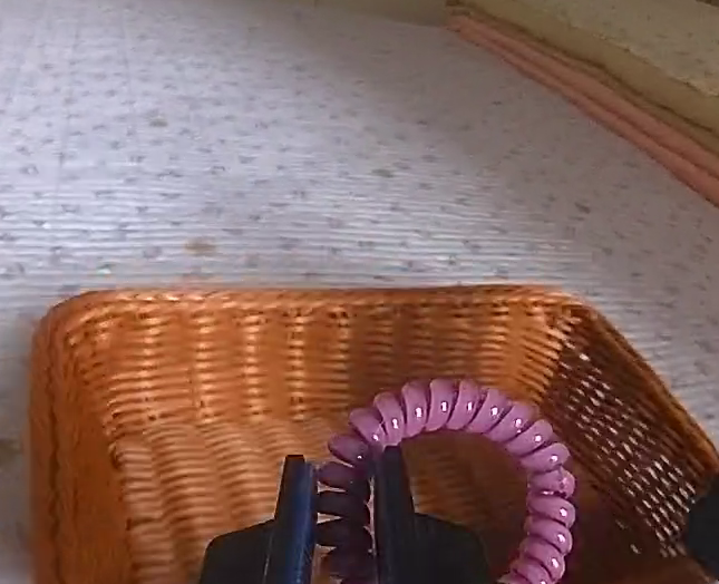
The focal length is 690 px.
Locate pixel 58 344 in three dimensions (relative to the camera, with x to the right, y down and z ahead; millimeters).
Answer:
(-117, 20, 248)

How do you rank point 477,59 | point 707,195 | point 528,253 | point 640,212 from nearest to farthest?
1. point 528,253
2. point 640,212
3. point 707,195
4. point 477,59

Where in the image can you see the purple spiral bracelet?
(460,416)

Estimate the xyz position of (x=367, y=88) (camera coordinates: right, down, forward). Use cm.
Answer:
(1.1, -26.7, 87.5)

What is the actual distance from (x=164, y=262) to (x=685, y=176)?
2.549ft

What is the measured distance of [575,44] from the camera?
1156 millimetres

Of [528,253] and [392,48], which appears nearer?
[528,253]

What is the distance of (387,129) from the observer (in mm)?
747

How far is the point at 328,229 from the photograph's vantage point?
515mm

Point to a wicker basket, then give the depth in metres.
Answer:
(171, 371), 0.301 metres

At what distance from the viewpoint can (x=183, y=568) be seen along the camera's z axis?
0.238 m

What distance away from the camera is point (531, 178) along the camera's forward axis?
73.0cm

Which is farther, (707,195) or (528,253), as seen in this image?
(707,195)

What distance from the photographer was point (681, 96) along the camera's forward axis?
3.015ft

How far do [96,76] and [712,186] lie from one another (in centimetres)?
80.5

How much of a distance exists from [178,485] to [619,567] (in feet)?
0.669

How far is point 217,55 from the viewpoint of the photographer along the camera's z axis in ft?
2.823

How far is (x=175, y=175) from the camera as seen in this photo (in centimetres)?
52.9

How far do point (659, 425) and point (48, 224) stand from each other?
391mm
